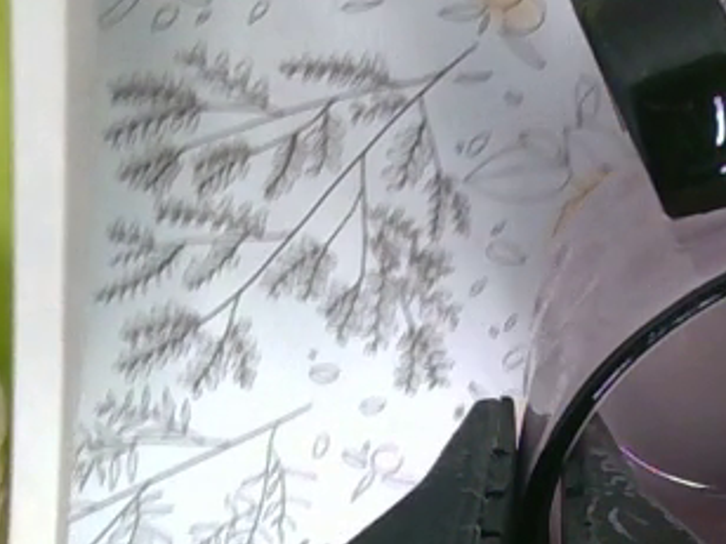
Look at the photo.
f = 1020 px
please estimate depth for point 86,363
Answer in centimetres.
Looks like 27.4 centimetres.

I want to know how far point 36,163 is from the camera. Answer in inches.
Roughly 6.9 inches.

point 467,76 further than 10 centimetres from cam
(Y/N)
Y

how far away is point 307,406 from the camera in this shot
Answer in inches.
Depth: 10.7 inches.

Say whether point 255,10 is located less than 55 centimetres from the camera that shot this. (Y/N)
Y

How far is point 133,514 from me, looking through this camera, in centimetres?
28.5 centimetres or so.

